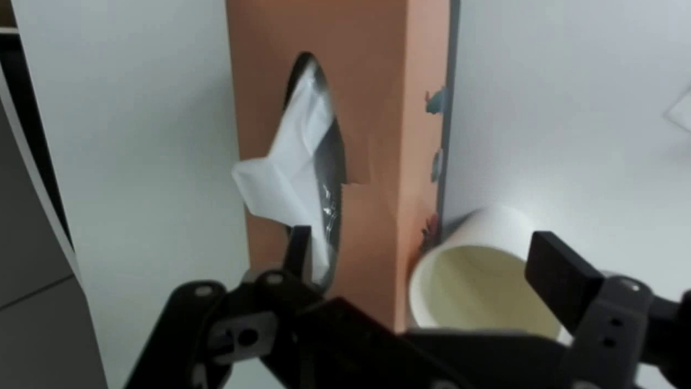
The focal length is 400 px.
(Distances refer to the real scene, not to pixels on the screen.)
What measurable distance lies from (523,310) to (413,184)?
0.479 feet

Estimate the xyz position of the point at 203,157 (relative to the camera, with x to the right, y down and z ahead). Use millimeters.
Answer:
(-162, -43, 459)

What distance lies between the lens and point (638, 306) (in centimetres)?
10.4

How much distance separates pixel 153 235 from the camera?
0.544m

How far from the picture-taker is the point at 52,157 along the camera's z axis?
0.592m

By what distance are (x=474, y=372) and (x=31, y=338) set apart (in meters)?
1.373

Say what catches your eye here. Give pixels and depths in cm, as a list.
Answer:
- white tissue [292, 179]: 20.9 cm

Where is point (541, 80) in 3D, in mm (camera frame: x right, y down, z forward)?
(140, -82, 289)

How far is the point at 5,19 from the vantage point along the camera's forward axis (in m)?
0.952

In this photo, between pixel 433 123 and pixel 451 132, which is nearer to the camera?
pixel 433 123

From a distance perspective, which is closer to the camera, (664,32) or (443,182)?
(664,32)

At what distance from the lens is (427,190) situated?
0.278 meters

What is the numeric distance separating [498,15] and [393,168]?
15.4 cm

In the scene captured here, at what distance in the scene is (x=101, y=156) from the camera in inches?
21.28

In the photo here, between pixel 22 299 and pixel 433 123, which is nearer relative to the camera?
pixel 433 123

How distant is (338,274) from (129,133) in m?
0.378

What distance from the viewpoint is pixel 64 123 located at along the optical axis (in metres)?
0.552

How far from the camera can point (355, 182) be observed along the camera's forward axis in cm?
23.8
